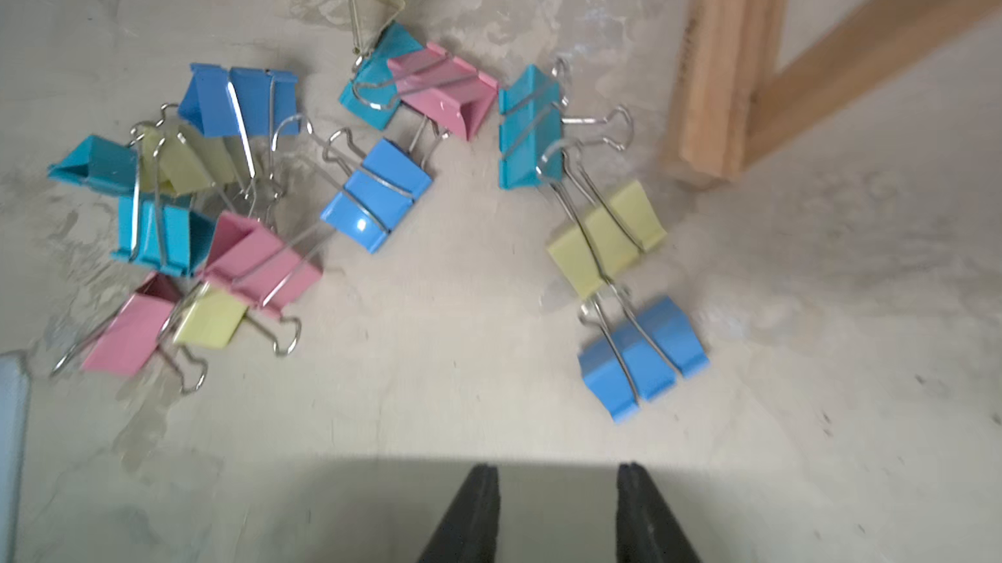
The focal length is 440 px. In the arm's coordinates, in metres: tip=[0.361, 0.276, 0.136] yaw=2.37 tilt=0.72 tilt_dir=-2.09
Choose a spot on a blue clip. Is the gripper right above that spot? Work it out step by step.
Blue clip: at (642, 354)
Going straight down, the gripper lands at: (612, 418)
Error right in the picture ≈ 0.016 m
Error up in the picture ≈ 0.028 m
Picture right, in the arm's axes = (cos(yaw), sin(yaw)) = (cos(2.37), sin(2.37)) = (-0.717, 0.697)
Picture up, in the arm's axes = (-sin(yaw), cos(yaw)) = (-0.697, -0.717)
Move = error right * picture right + error up * picture up = 0.016 * (-0.717, 0.697) + 0.028 * (-0.697, -0.717) = (-0.031, -0.009) m
Goal = tip + move = (0.361, 0.276) + (-0.031, -0.009) = (0.330, 0.267) m
Length of the move = sqrt((-0.031)^2 + (-0.009)^2) = 0.032 m
Lined up (within 0.02 m)? 0.032 >= 0.02, so no
